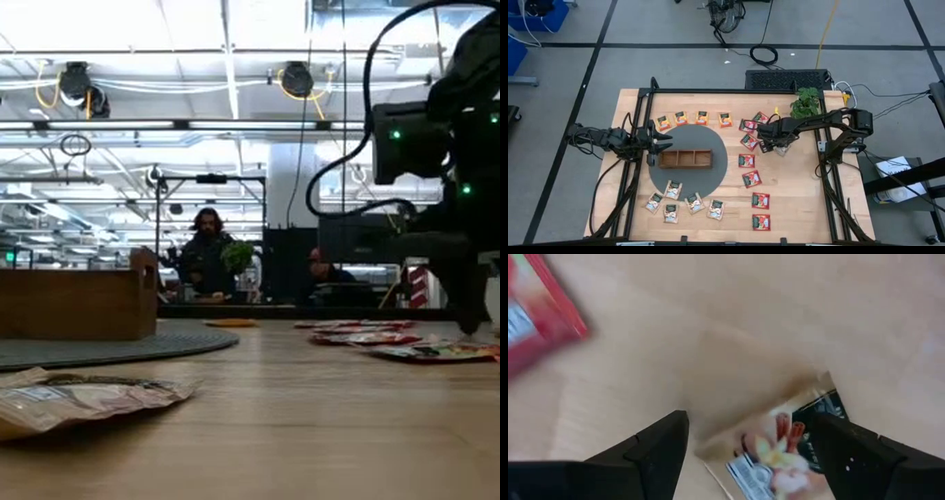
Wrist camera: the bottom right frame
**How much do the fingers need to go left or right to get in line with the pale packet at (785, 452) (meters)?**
right 0.020 m

